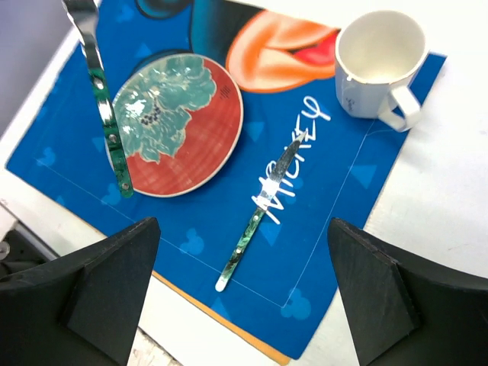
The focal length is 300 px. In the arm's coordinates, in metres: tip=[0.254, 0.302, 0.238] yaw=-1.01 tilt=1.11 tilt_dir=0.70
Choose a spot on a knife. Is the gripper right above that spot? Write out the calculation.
Knife: pixel (263, 206)
Going straight down, the gripper lands at: (294, 241)
Gap right in the picture ~ -0.039 m
Gap up in the picture ~ 0.046 m
Picture right, in the arm's axes = (cos(yaw), sin(yaw)) = (cos(-1.01), sin(-1.01)) = (0.532, -0.847)
Picture up, in the arm's axes = (-sin(yaw), cos(yaw)) = (0.847, 0.532)
Move = gap right * picture right + gap up * picture up = -0.039 * (0.532, -0.847) + 0.046 * (0.847, 0.532) = (0.018, 0.058) m
New position = tip + move = (0.254, 0.302) + (0.018, 0.058) = (0.272, 0.360) m
Distance to move = sqrt(0.018**2 + 0.058**2) = 0.061 m
Lined up (within 0.02 m)? 0.061 >= 0.02, so no
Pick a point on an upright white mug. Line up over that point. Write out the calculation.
Upright white mug: pixel (377, 65)
Going straight down, the gripper lands at: (294, 241)
Gap right in the picture ~ 0.108 m
Gap up in the picture ~ 0.194 m
Picture right, in the arm's axes = (cos(yaw), sin(yaw)) = (cos(-1.01), sin(-1.01)) = (0.532, -0.847)
Picture up, in the arm's axes = (-sin(yaw), cos(yaw)) = (0.847, 0.532)
Move = gap right * picture right + gap up * picture up = 0.108 * (0.532, -0.847) + 0.194 * (0.847, 0.532) = (0.222, 0.012) m
New position = tip + move = (0.254, 0.302) + (0.222, 0.012) = (0.476, 0.314) m
Distance to move = sqrt(0.222**2 + 0.012**2) = 0.222 m
Lined up already (within 0.02 m)? 0.222 >= 0.02, so no
